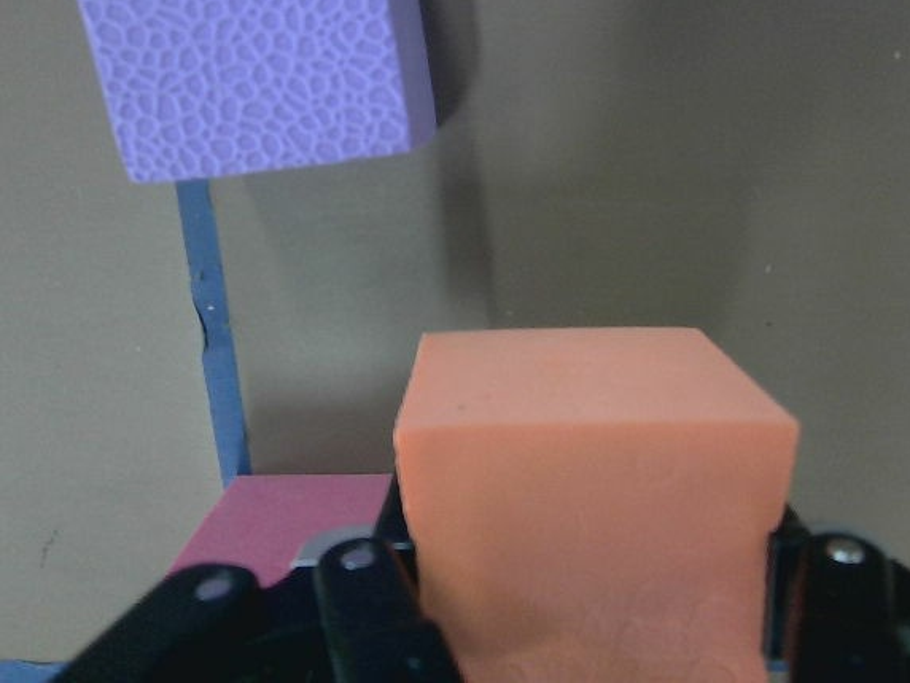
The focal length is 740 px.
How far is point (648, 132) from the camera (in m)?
0.209
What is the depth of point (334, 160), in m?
0.148
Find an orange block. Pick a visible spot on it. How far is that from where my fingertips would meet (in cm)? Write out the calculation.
Where the fingertips would meet: at (575, 479), depth: about 15.9 cm
Orange block: at (595, 475), depth: about 11.6 cm
Forward = object depth - fingertip depth = 11.6 - 15.9 = -4.3 cm
Right of the fingertips: about 0.0 cm
Down from the fingertips: about -1.1 cm
Total distance = sqrt(forward^2 + right^2 + down^2) = sqrt((-4.3)^2 + 0.0^2 + (-1.1)^2) = 4.4 cm
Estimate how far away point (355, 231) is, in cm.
21.8
